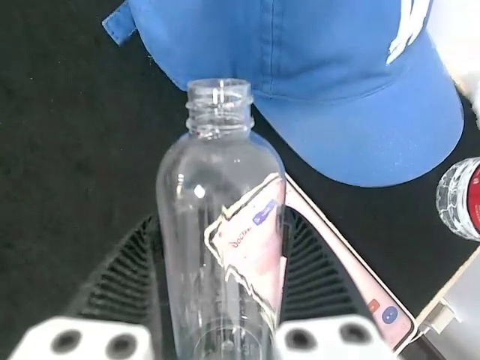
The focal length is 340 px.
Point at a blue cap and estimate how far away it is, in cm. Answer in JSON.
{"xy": [300, 83], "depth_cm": 20.2}
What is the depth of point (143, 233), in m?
0.12
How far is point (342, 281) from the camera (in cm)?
9.5
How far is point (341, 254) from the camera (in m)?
0.25
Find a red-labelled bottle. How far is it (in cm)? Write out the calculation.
Location: (463, 199)
Endpoints: (457, 162), (457, 235)
Span in the image = 235 - 162 = 73 px
Real span ≈ 5.4 cm
Distance = focal length × real span / span in the image = 340 × 5.4 / 73 = 25.2 cm
